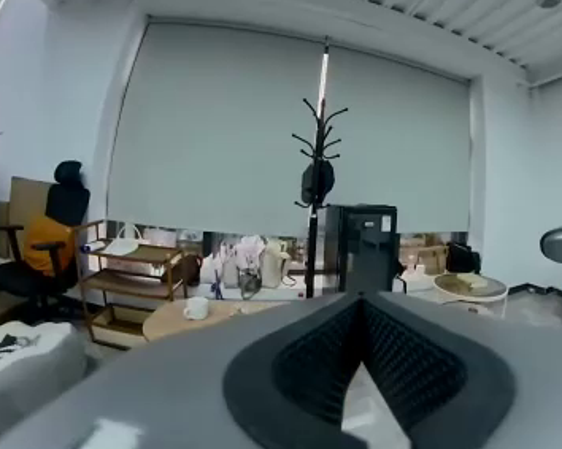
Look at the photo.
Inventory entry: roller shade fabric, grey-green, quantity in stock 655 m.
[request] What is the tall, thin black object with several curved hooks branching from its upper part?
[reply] It is a coat stand.
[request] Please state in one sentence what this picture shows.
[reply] The picture shows a wide-angle view of an indoor room with furniture and assorted items arranged before large, shaded windows, with part of a gripper in the foreground.
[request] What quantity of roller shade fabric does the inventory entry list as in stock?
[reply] 655 m
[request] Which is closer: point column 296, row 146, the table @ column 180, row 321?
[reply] table @ column 180, row 321
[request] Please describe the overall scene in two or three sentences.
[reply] The scene is a room with pale walls, in which large grey-green roller shades cover most of the windows. An office chair, a wooden shelved cart, a coat stand, a dark cabinet and round-topped tables stand about the room, with various items along the base of the windows. A grey and black gripper structure fills the lower part of the view.
